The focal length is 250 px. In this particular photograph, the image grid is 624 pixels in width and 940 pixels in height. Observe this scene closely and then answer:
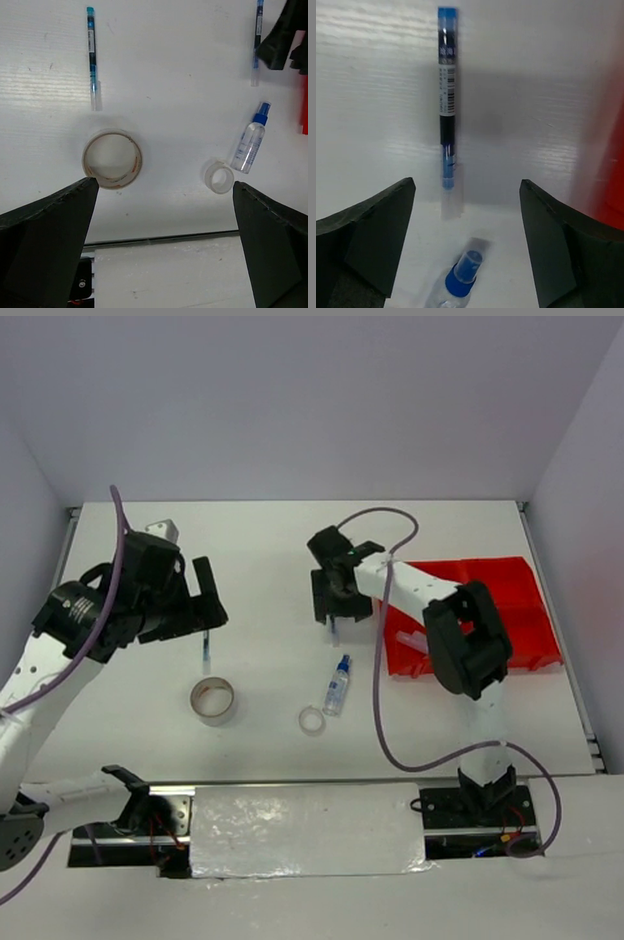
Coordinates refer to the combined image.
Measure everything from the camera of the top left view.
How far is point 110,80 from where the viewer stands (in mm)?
382

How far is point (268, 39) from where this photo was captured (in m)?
0.35

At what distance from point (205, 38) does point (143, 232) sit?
340 mm

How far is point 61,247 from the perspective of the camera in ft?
0.35

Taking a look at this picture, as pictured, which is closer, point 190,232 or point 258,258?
point 258,258

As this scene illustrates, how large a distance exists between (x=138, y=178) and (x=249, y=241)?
0.32 meters

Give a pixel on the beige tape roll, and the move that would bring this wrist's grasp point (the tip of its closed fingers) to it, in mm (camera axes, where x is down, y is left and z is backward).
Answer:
[113, 159], offset (-8, 70, -256)

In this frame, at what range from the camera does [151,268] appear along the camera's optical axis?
1.480ft

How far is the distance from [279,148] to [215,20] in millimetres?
260

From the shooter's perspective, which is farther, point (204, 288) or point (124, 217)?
point (204, 288)

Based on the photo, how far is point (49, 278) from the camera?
0.323 feet

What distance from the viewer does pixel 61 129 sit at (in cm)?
38.1

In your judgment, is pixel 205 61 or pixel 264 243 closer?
pixel 264 243

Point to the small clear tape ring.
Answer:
(219, 178)

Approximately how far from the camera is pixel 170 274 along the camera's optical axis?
0.46m

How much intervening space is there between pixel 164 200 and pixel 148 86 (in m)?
0.19

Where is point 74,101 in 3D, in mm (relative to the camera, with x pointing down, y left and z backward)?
(-77, 116, -377)

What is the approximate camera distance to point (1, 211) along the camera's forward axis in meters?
0.39

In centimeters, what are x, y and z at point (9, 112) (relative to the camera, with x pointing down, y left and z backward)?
(-5.7, 19.8, -36.2)
